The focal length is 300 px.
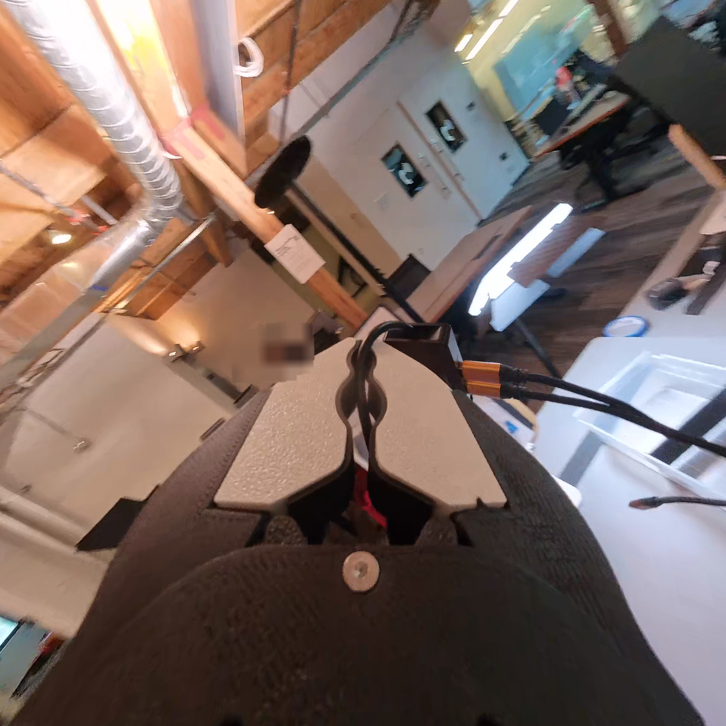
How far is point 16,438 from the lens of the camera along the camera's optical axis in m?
3.700

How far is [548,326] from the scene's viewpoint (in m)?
2.282

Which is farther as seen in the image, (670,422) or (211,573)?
(670,422)

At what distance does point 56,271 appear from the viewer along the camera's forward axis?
237.9cm

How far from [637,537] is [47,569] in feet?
18.991

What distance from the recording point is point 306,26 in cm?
355.3

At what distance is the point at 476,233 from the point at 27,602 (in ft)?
19.733

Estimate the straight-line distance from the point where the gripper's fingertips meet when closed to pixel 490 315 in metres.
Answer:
0.673

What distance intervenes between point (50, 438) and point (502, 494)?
5.511 m

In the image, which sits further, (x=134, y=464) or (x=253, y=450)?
(x=134, y=464)

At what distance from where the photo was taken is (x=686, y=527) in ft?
1.698

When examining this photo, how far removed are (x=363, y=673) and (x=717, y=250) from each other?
129.5 cm

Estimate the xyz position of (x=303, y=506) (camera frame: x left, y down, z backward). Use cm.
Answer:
(1.3, 3.1, -6.6)

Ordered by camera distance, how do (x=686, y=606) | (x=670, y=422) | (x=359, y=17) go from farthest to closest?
(x=359, y=17)
(x=670, y=422)
(x=686, y=606)

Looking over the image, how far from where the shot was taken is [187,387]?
4328 mm

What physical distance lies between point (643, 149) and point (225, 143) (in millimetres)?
3928

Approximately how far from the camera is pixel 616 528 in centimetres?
58.3

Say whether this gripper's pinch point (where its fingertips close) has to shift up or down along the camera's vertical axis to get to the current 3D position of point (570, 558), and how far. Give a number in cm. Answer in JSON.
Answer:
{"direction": "down", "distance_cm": 4.5}

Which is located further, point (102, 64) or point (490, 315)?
point (102, 64)

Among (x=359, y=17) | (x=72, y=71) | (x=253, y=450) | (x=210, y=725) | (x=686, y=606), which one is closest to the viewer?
(x=210, y=725)

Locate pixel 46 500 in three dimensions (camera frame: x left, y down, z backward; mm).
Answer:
(3993, 1735, -3845)

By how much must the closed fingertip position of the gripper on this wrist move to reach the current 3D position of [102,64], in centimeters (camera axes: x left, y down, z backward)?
(108.3, -123.3, -112.3)

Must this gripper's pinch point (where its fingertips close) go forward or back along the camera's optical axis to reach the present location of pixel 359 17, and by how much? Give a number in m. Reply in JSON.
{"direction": "forward", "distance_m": 3.771}

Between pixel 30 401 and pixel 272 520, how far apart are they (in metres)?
5.470

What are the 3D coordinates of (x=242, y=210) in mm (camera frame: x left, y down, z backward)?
(989, -1256, -2508)

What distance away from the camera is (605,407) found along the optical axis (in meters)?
0.171

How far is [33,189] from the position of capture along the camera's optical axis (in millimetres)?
1755
